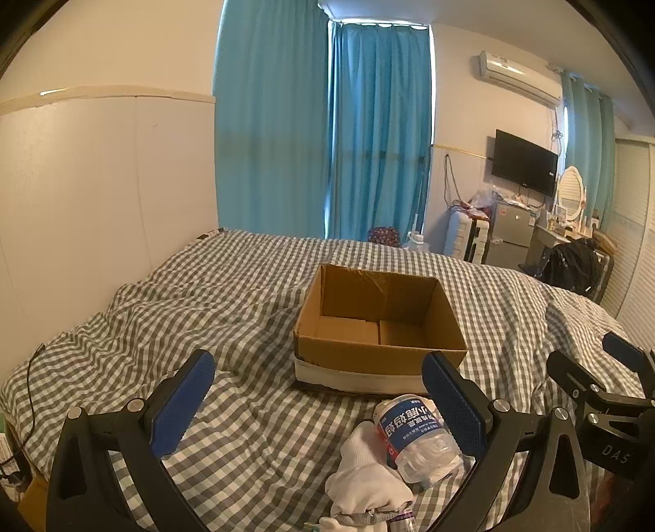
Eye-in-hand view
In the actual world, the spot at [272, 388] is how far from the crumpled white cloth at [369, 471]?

Around 0.18 metres.

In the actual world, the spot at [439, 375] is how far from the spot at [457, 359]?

Around 0.22 metres.

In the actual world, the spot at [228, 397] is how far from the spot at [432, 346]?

Around 0.31 metres.

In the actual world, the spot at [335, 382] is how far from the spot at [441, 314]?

Around 0.20 metres.

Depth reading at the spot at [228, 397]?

It's roughly 0.28 metres from the lens.

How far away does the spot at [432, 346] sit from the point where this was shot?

Somewhere near 0.37 metres.

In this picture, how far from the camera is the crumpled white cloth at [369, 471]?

0.18 metres or so.

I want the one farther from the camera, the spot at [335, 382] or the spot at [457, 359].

Probably the spot at [335, 382].

